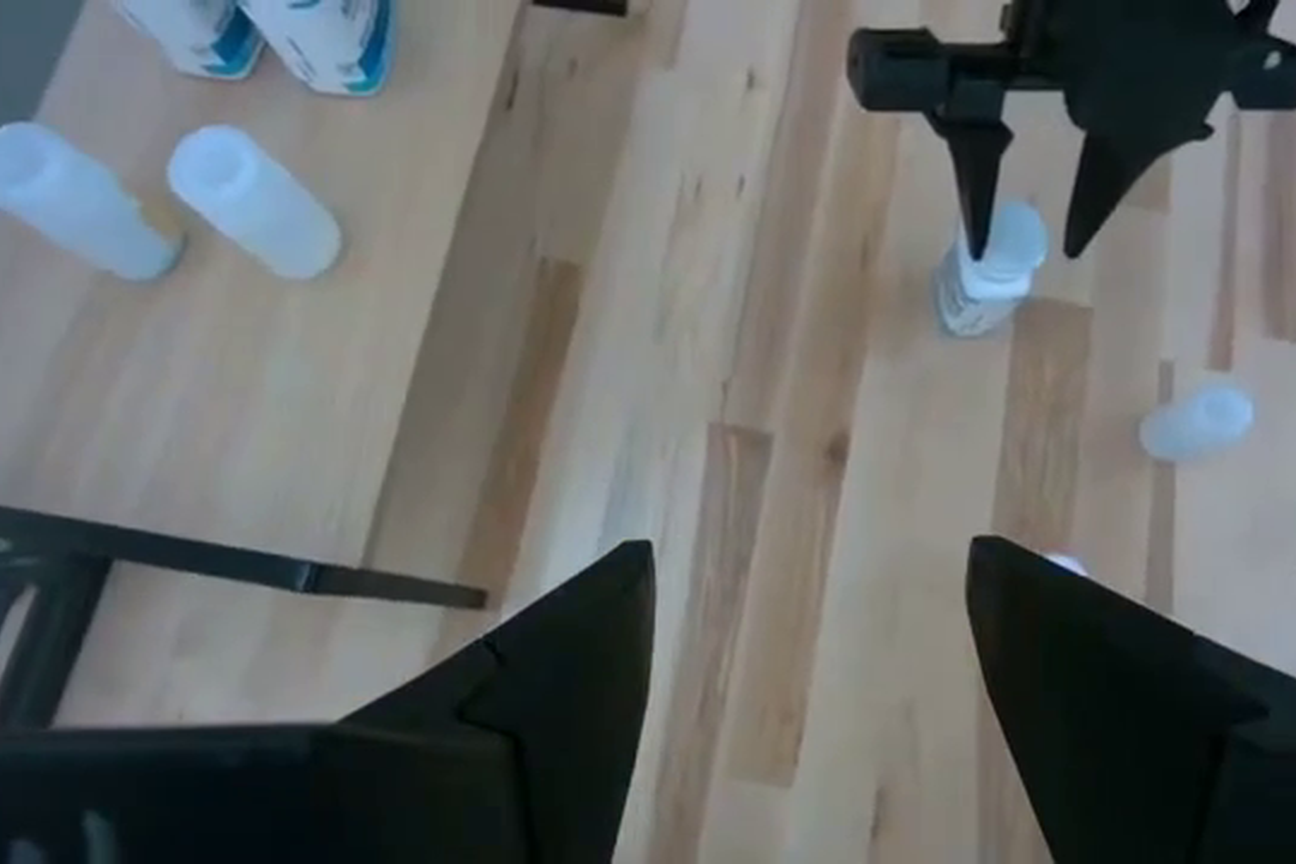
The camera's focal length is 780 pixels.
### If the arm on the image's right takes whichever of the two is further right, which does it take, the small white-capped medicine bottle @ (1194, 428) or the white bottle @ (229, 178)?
The small white-capped medicine bottle

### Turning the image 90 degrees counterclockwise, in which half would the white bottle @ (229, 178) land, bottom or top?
Bottom

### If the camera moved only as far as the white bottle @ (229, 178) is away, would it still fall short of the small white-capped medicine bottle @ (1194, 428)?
Yes

